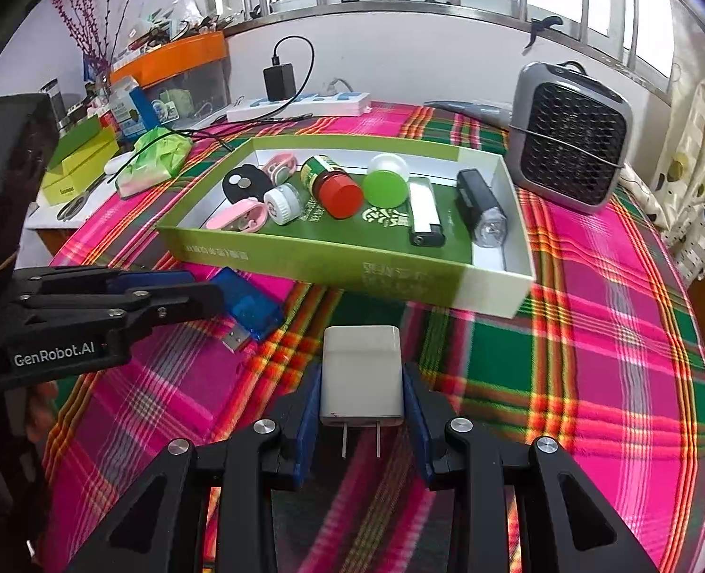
<question>Where in the image do you see the plaid tablecloth, and how far from the camera (in mm)? If something is missing from the image, reply can't see it.</question>
<answer>(597,359), 122 millimetres</answer>
<question>Give a pixel on the white plug adapter, and its distance along the optical axis in mm. If something is missing from the image, reply can't see it.</question>
<answer>(362,371), 109 millimetres</answer>
<question>Locate a green box and estimate the distance from the camera (mm). If something is missing from the image, reply can't see it.</question>
<answer>(314,260), 154 millimetres</answer>
